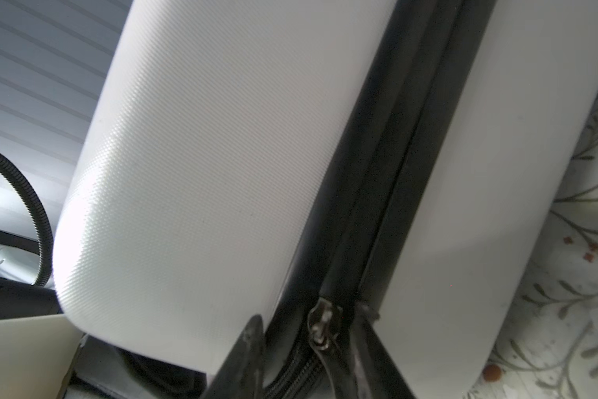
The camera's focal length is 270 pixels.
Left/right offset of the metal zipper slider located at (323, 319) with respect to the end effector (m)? right by 0.006 m
